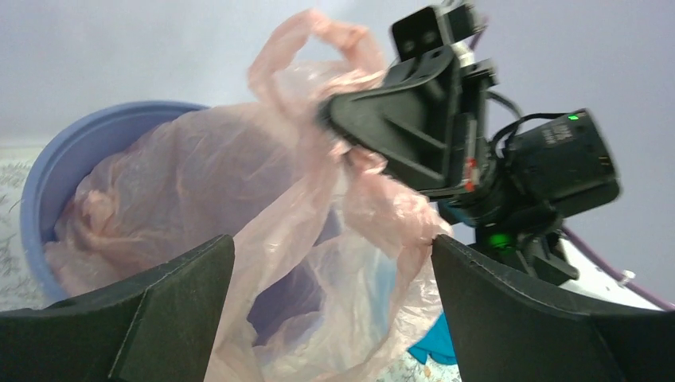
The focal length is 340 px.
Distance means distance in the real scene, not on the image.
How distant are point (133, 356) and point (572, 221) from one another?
2.754ft

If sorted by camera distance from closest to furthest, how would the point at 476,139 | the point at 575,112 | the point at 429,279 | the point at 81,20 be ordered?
the point at 429,279 → the point at 476,139 → the point at 575,112 → the point at 81,20

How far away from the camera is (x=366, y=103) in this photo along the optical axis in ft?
0.574

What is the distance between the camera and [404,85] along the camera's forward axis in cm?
19.6

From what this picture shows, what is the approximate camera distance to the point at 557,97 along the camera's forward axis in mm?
691

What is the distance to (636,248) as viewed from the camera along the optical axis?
65.9 cm

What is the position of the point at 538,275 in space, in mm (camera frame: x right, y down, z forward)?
(162, 66, 277)

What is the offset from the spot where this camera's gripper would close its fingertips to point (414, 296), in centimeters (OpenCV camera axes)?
(3.8, 3.0, 1.4)

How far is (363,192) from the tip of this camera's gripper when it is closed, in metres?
0.030

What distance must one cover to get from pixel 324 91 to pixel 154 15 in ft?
1.303

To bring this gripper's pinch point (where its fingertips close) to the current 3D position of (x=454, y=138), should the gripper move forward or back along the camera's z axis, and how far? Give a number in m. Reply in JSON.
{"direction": "forward", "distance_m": 0.054}

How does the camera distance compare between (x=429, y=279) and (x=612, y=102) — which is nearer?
(x=429, y=279)

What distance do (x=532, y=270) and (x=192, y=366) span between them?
0.261 m

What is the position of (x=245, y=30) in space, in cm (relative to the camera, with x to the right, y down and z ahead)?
(-14.8, -26.0, 53.9)

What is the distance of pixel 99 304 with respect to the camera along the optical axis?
0.072 meters

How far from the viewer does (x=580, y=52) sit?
0.655 metres

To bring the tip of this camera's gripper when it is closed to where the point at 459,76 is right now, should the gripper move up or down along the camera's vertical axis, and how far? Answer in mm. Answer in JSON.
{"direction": "up", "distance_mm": 96}

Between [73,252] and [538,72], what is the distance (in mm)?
818

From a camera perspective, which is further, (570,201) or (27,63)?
(27,63)

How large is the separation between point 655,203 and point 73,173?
34.57 inches

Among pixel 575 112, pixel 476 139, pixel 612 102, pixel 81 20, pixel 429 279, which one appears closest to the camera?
pixel 429 279

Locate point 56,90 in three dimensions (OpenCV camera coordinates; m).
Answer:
(-0.375, -0.138, 0.448)

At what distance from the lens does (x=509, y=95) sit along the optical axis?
74.5 cm

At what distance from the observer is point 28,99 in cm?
43.8

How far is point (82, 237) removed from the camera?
0.889ft

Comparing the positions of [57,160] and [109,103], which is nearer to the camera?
[57,160]

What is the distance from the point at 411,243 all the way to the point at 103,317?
117 millimetres
